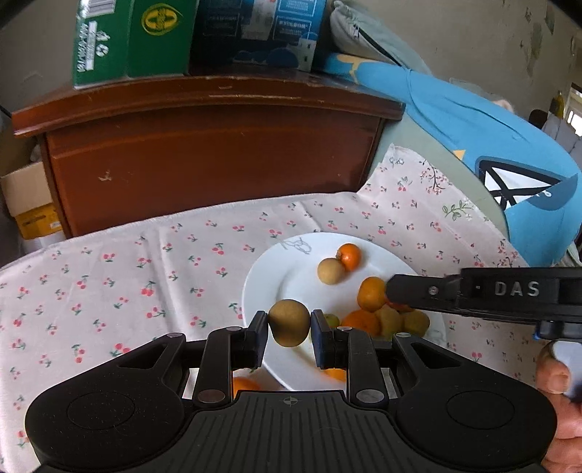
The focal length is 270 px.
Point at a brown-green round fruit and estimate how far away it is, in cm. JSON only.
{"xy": [288, 321], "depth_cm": 14.2}
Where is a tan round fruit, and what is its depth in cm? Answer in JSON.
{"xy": [330, 271], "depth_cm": 25.9}
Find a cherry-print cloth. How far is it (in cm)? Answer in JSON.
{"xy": [145, 273], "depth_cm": 23.8}
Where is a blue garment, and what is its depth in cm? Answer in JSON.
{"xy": [490, 145], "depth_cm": 24.5}
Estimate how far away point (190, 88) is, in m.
0.203
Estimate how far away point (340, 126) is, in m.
0.334
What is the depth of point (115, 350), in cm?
17.6
